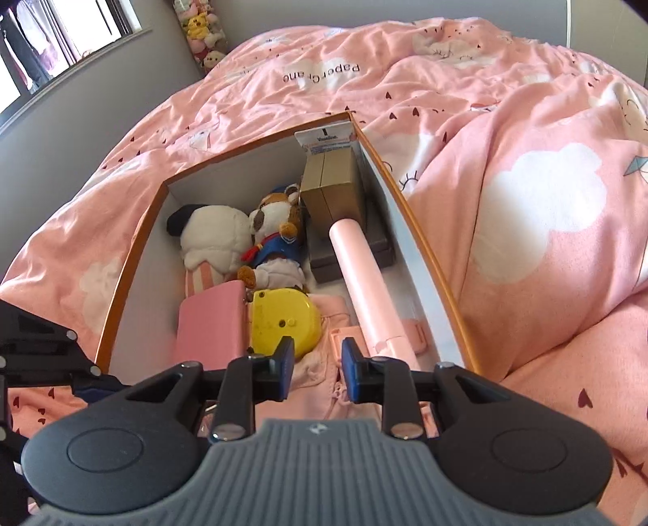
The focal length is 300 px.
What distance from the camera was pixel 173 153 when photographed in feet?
1.50

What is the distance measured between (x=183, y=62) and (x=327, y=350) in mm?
2296

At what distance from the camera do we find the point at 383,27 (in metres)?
0.56

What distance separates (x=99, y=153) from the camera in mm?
1252

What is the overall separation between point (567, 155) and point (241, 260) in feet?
1.01

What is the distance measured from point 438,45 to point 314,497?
877 millimetres

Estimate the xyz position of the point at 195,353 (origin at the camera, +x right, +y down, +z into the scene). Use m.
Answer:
(-0.100, 0.066, 0.229)

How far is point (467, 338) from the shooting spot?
112 mm

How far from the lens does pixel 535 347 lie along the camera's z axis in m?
0.16

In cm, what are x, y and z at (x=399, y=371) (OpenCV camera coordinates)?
(2.6, 3.1, 9.0)

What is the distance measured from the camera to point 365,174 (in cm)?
28.4

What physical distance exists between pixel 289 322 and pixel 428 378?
140 mm

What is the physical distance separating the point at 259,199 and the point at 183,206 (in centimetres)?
8.7

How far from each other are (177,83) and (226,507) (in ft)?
7.52

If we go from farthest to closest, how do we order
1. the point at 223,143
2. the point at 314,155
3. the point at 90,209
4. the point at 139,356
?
1. the point at 223,143
2. the point at 90,209
3. the point at 314,155
4. the point at 139,356

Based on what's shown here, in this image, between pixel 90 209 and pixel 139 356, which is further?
pixel 90 209

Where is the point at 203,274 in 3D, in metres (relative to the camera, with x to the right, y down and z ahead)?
(-0.109, 0.002, 0.274)

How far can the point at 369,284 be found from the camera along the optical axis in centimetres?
21.8

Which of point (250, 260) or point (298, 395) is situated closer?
point (298, 395)

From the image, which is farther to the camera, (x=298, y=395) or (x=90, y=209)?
(x=90, y=209)

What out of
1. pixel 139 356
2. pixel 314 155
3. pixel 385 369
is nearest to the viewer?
pixel 385 369

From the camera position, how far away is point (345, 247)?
0.24 meters

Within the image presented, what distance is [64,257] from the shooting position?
13.16 inches
